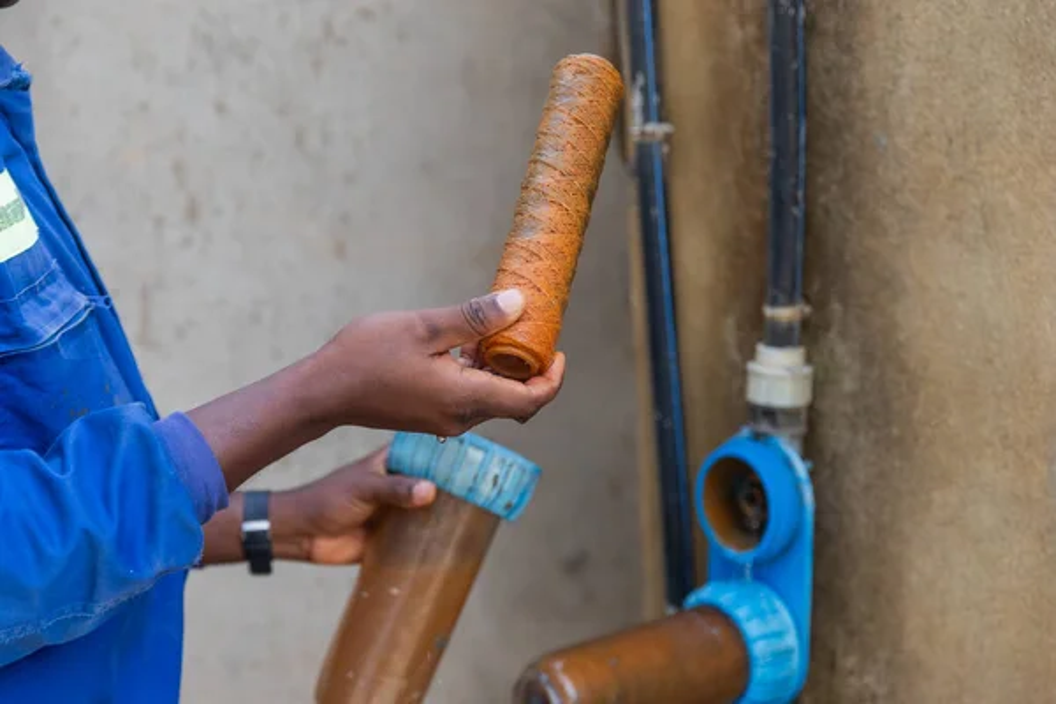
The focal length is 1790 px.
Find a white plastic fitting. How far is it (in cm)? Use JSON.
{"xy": [780, 377], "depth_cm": 149.1}
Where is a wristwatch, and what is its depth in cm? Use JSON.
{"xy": [257, 532], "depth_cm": 151.2}
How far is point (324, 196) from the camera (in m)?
1.797
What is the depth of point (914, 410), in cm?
144.3
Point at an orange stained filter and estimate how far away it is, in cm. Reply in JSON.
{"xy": [553, 213], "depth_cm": 124.5}
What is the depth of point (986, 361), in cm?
138.0
